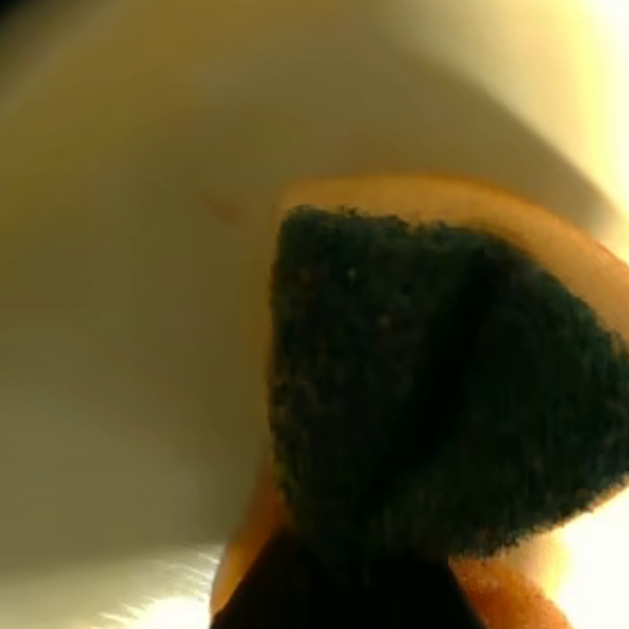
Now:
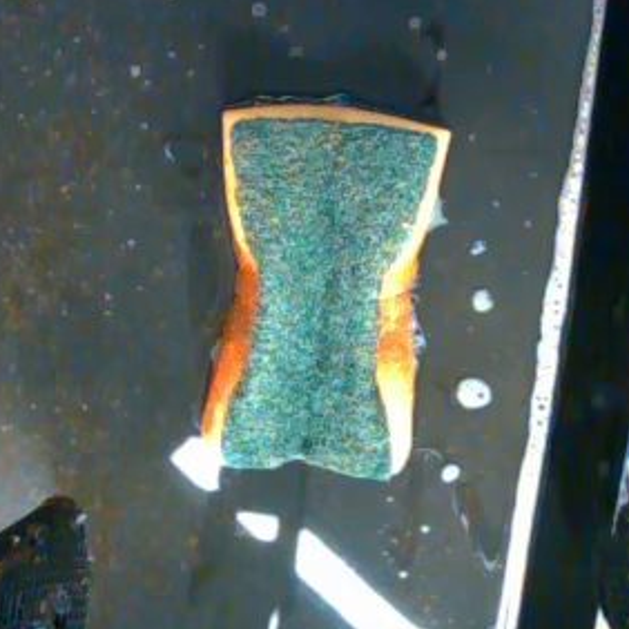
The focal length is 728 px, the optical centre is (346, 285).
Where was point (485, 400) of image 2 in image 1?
out of view
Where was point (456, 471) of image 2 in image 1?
out of view
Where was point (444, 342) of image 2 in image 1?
out of view
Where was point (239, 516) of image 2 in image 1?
out of view
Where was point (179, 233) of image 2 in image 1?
out of view
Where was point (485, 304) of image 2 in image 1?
out of view
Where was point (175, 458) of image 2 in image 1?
out of view
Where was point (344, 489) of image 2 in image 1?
out of view
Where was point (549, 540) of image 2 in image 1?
out of view
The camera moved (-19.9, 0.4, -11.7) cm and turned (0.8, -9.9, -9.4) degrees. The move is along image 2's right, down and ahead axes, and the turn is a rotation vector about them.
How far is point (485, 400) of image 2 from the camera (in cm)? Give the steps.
In image 1: out of view, so can't triangulate
Depth ≈ 20.9 cm
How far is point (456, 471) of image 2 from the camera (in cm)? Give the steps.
In image 1: out of view, so can't triangulate
Depth ≈ 21.2 cm
